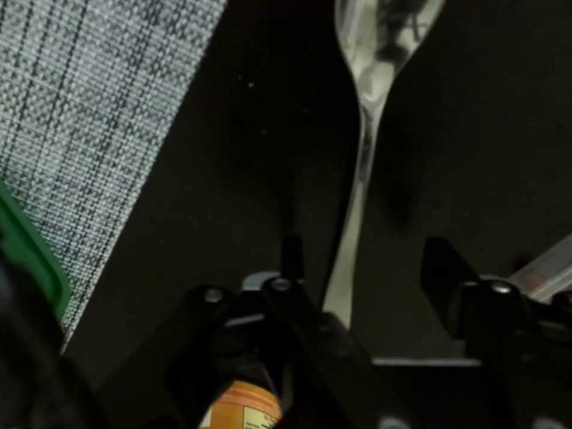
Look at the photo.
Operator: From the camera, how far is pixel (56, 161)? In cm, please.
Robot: 15.8
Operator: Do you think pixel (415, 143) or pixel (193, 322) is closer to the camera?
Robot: pixel (193, 322)
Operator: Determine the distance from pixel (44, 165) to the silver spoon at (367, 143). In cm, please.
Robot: 11.8
